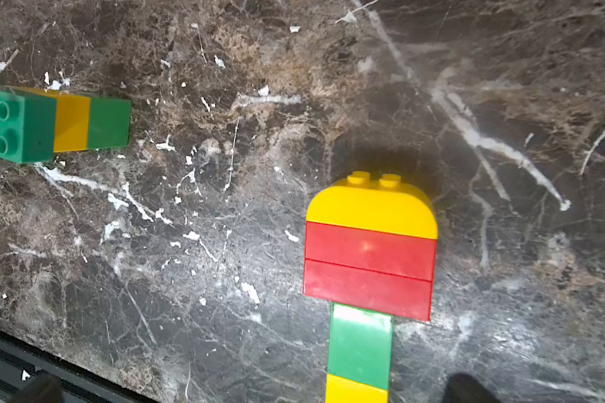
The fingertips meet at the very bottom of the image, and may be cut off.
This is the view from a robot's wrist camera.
Tell me whether the hand should shift up or down, as the wrist camera sees it, to point at the yellow brick at [354, 402].
a. up
b. down
b
what's the forward distance to the green brick at [358, 329] from the fingertips along the gripper's pointing direction
a. 7 in
b. 14 in
c. 29 in
d. 3 in
d
What's the sideways correction so the jaws line up with the green brick at [358, 329]?
a. right: 2 in
b. left: 2 in
a
Along the direction of approach, how far does the yellow brick at [354, 402] lie ahead of the tips?
a. 10 in
b. 5 in
c. 3 in
d. 2 in
c
